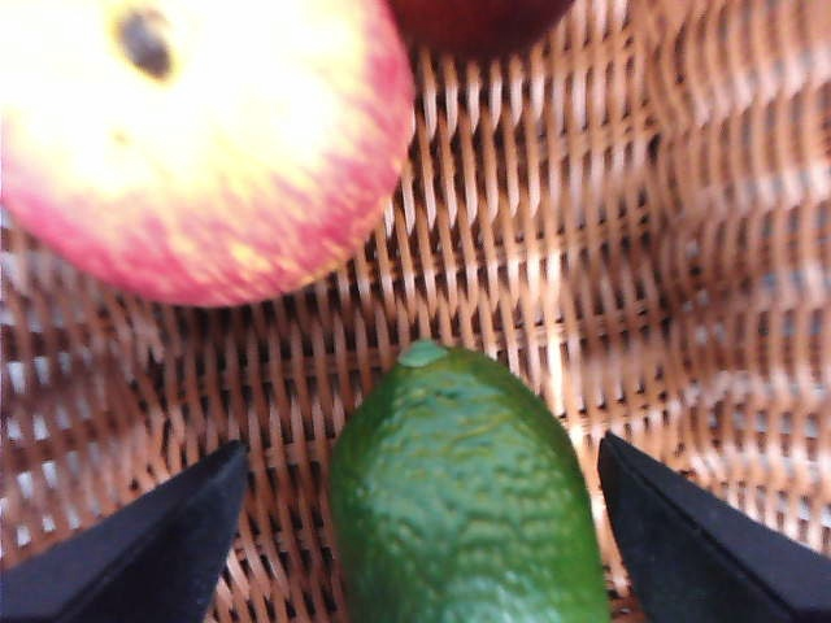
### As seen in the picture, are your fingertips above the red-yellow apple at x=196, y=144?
no

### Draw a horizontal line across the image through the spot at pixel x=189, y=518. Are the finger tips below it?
no

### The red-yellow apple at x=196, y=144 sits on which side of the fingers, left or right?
left

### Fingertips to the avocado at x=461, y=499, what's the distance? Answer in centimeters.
about 2.5 cm

